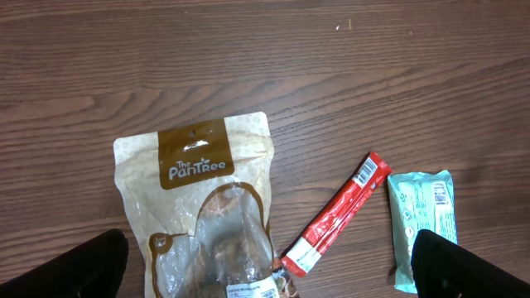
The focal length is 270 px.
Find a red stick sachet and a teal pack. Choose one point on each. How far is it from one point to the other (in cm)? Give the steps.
Red stick sachet: pixel (320, 233), depth ≈ 28.6 cm
Teal pack: pixel (422, 194), depth ≈ 29.6 cm
Offset in the image plane ≈ 12.2 cm
Depth offset = 29.6 - 28.6 = 1.0 cm
Total distance = √(offset in the image plane² + depth offset²) = √(12.2² + 1.0²) = 12.2 cm
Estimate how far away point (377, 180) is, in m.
0.30
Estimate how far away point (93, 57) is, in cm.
27.4
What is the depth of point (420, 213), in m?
0.29
